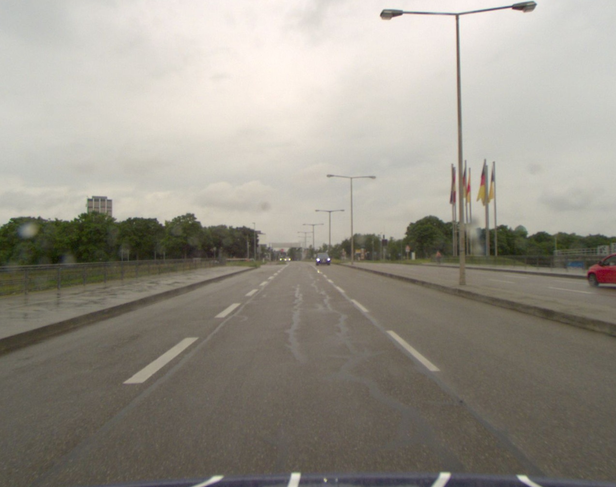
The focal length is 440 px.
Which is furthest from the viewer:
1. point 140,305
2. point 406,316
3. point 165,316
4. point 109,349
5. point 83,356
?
point 140,305

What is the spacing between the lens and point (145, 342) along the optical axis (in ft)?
29.5

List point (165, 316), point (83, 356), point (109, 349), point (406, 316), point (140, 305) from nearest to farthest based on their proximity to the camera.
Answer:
point (83, 356) < point (109, 349) < point (406, 316) < point (165, 316) < point (140, 305)

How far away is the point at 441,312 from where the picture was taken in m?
11.7

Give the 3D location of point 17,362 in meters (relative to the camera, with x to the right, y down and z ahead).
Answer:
(-4.99, 2.03, 7.39)

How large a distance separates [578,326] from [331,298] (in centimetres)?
931

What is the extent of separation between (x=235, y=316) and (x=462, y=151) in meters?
10.2

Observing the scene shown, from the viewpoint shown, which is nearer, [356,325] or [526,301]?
[356,325]

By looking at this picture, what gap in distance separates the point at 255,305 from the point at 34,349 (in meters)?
7.09

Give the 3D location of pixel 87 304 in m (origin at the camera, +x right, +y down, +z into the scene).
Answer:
(-7.05, 1.95, 13.85)

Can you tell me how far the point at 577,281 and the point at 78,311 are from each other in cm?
2812

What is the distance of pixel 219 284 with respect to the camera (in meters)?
25.4

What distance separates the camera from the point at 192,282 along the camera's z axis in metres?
24.1

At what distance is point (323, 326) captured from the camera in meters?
10.2

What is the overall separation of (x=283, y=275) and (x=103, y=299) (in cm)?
1881

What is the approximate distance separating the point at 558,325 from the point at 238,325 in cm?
689

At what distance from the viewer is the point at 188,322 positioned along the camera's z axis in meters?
11.2

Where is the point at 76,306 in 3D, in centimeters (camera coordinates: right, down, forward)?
(-720, 196, 1345)

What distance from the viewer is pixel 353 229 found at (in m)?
51.2

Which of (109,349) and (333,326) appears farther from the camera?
(333,326)

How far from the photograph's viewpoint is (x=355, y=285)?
22.6m

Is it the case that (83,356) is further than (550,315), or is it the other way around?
(550,315)

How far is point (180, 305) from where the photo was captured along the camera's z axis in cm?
1529
